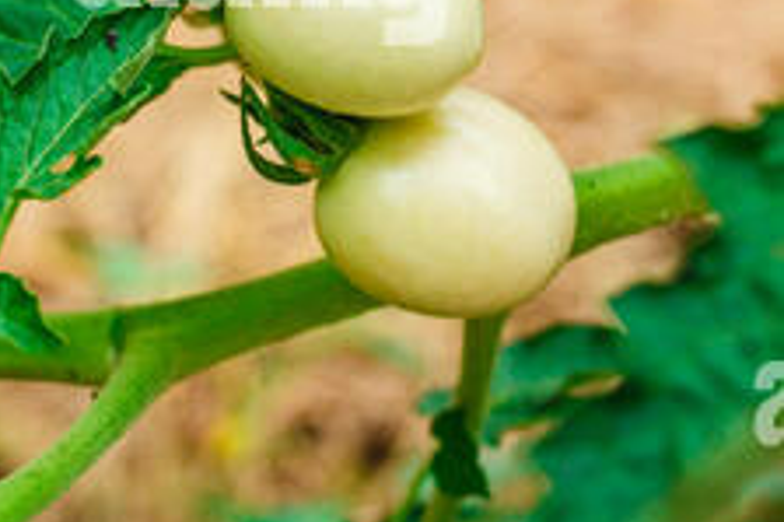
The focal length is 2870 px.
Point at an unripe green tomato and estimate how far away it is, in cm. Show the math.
Pixel: (449, 208)
Opposite edges: (320, 225), (572, 194)
Span in pixels = √((572 − 320)² + (225 − 194)²) = 254 px
True span ≈ 4.3 cm
Depth = focal length × true span ÷ span in pixels = 2870 × 4.3 ÷ 254 = 48.6 cm
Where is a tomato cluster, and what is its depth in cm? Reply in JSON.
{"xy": [407, 33], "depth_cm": 47.2}
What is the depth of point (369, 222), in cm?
48.8
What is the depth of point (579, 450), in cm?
52.8
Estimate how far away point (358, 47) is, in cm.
47.0
